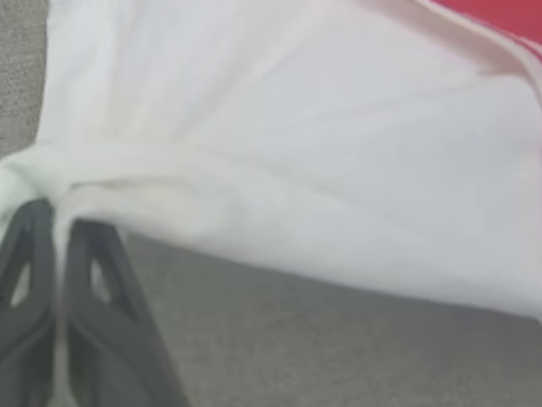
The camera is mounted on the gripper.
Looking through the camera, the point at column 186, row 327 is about 16.2 cm away.
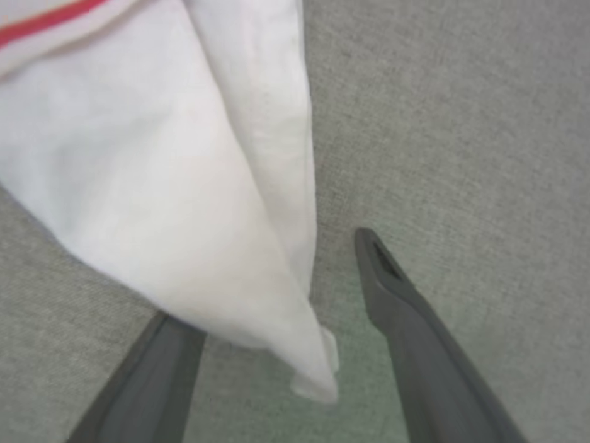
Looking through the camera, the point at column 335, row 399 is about 10.7 cm away.
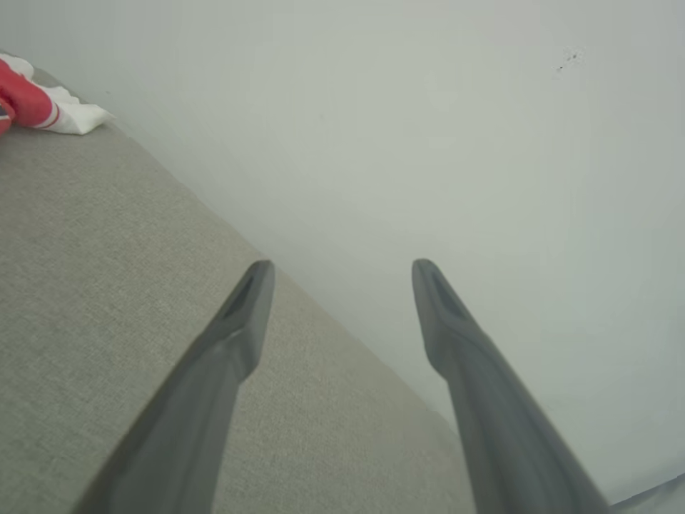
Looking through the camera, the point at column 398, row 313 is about 72.1 cm away.
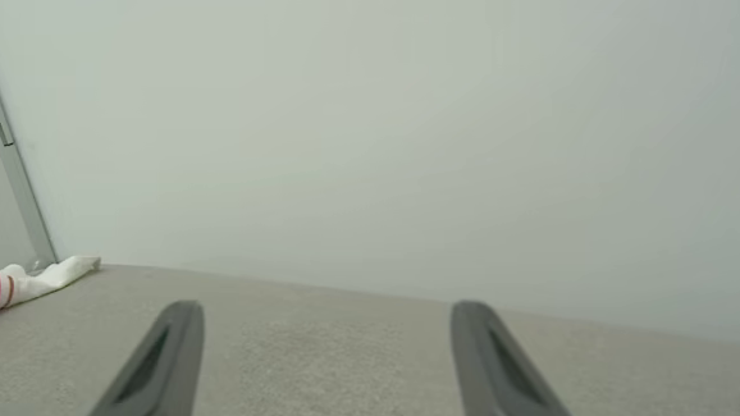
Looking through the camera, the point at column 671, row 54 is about 52.2 cm away.
